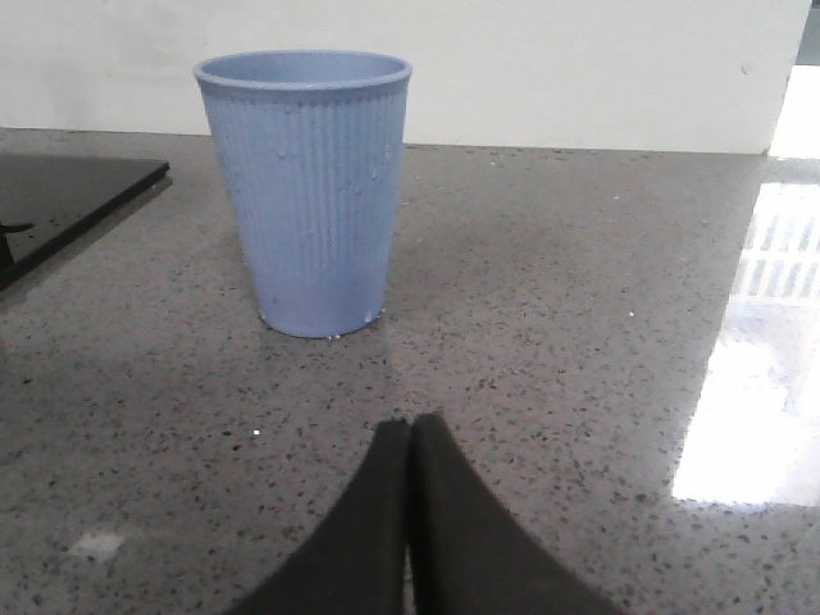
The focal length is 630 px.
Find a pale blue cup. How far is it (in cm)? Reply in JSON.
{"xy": [306, 192], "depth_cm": 23.2}
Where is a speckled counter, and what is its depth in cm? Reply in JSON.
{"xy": [565, 322], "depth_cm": 28.7}
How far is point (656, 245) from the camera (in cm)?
36.7
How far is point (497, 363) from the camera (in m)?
0.257
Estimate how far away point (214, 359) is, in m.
0.257
